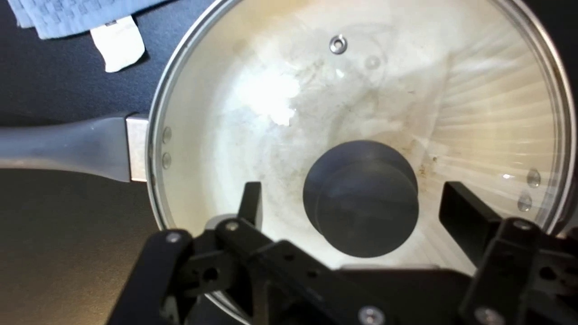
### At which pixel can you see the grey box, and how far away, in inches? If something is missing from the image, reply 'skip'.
skip

